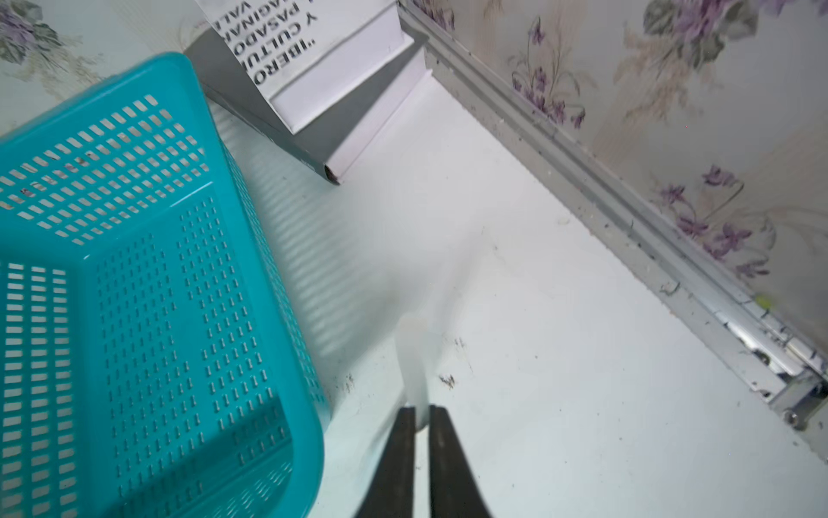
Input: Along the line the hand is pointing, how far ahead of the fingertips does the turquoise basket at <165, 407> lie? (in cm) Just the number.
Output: 10.6
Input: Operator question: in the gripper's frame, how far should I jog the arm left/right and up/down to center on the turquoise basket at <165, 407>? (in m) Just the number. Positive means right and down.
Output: (-0.219, 0.132)
